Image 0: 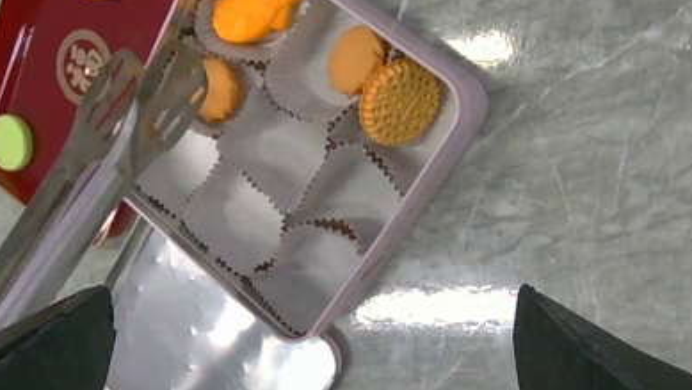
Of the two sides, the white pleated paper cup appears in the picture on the left.
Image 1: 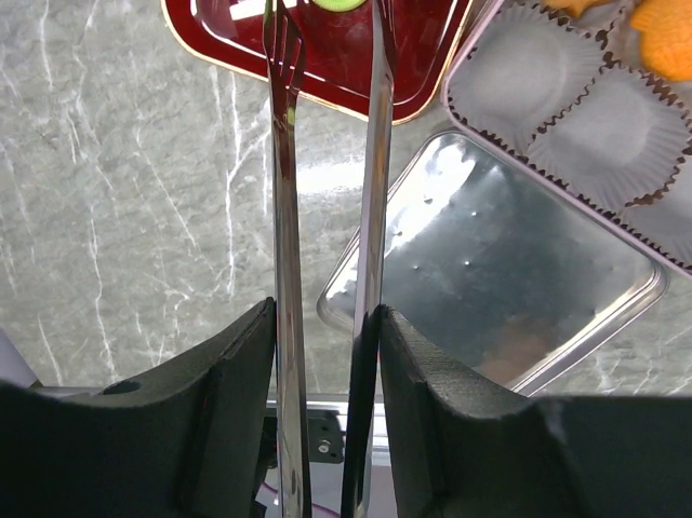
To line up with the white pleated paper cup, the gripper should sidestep right.
